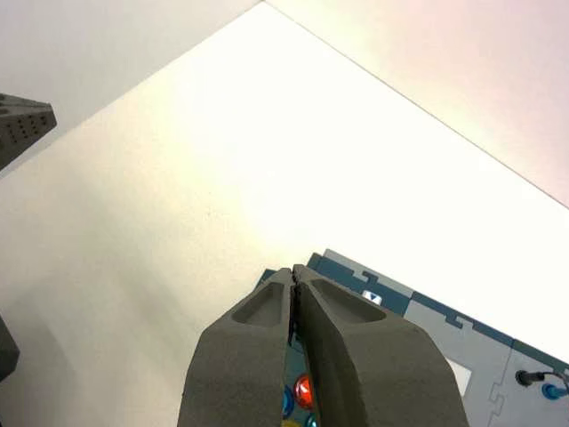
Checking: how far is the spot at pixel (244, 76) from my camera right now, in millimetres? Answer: 615 mm
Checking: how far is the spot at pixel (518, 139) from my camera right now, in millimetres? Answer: 497 mm
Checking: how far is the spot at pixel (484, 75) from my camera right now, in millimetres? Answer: 479 mm
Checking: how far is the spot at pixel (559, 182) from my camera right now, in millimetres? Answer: 488 mm
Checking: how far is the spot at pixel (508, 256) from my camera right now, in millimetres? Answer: 464 mm
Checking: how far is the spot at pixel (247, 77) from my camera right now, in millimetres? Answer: 614 mm
